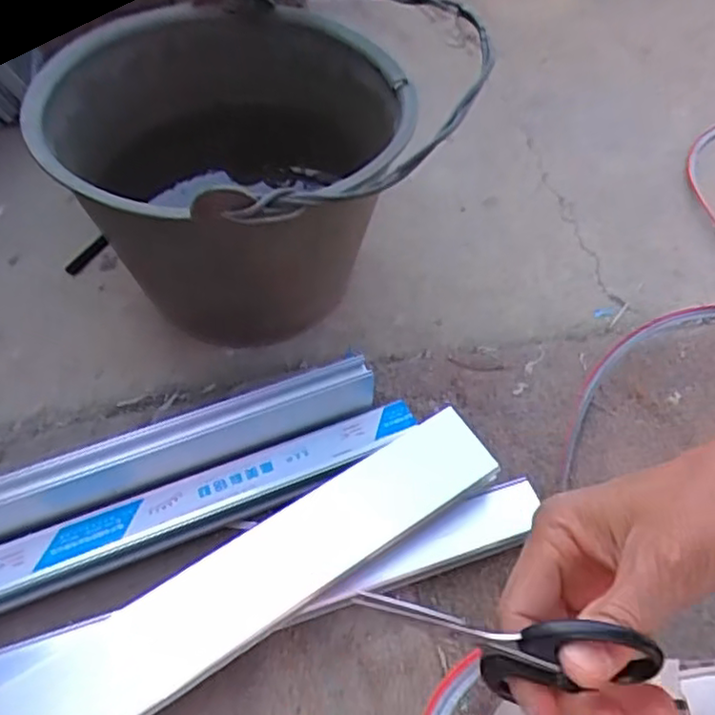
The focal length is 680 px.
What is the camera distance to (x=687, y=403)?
630 mm

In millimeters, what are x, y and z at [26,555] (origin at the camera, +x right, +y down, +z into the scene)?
(-241, 144, 497)

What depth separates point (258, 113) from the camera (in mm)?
691

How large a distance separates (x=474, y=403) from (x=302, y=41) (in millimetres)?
377

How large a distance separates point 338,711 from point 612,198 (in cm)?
65.8

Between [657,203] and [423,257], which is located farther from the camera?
[657,203]

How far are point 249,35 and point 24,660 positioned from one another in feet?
1.79

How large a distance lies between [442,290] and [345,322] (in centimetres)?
10.8

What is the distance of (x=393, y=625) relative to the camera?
1.613 ft

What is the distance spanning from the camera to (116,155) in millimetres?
658

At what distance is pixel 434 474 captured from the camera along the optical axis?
817 millimetres

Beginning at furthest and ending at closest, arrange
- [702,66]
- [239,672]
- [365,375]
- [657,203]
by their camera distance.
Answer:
[702,66] > [657,203] > [365,375] > [239,672]

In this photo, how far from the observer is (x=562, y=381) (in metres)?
0.64

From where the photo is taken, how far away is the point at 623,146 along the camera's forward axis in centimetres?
85.0

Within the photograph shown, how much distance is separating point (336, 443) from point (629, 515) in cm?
31.7

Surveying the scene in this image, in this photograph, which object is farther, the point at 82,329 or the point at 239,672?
the point at 82,329

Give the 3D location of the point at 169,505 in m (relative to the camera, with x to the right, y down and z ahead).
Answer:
(-0.144, 0.114, 0.520)

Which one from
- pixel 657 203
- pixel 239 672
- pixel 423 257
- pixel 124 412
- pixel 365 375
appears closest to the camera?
pixel 239 672

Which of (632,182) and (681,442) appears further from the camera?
(632,182)

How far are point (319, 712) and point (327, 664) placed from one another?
3.0 cm

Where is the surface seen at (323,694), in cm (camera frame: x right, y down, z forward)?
(-2.3, 22.9, 45.9)

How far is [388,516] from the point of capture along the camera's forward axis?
0.81 metres

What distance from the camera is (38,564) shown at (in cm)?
48.6
